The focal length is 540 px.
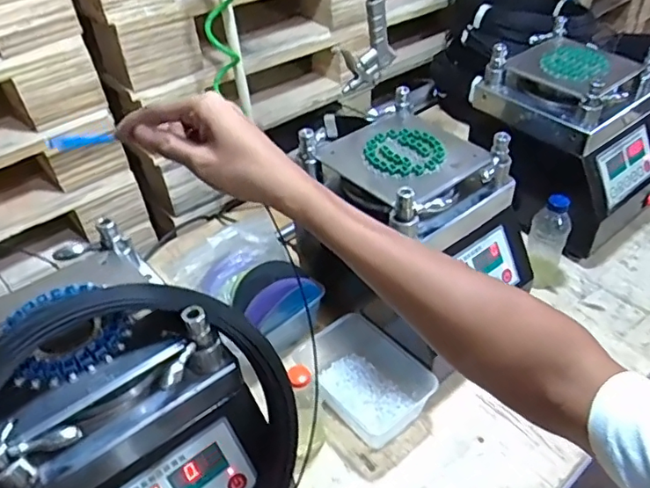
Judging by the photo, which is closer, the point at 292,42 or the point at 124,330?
the point at 124,330

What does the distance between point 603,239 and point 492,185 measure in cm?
36.9

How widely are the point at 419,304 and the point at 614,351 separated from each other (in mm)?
555

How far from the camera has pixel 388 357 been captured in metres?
0.78

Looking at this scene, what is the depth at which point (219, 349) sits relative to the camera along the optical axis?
20.30 inches

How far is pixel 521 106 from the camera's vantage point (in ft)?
2.99

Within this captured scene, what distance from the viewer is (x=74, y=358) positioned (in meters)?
0.48

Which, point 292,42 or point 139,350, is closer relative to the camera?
point 139,350

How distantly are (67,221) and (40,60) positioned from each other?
328 mm

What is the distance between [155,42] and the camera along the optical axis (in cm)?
97.6

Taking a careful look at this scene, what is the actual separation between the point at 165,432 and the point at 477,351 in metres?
0.30

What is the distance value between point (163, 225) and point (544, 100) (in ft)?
2.61

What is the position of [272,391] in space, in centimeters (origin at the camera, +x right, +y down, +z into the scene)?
(-5.3, 15.1, 55.3)

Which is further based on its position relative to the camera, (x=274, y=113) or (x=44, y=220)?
(x=274, y=113)

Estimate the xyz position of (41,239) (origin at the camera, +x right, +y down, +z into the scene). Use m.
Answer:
(-0.537, -0.006, 1.090)

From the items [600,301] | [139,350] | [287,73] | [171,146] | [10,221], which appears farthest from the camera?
[287,73]

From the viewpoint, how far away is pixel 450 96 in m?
1.31

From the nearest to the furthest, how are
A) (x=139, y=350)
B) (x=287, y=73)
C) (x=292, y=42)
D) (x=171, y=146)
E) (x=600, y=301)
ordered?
(x=171, y=146), (x=139, y=350), (x=600, y=301), (x=292, y=42), (x=287, y=73)

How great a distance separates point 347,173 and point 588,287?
0.49 metres

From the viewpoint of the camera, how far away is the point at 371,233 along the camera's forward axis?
1.360 feet

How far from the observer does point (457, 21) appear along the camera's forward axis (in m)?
1.30

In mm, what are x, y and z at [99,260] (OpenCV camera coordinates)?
(-235, 19, 594)

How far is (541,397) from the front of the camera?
1.192 feet
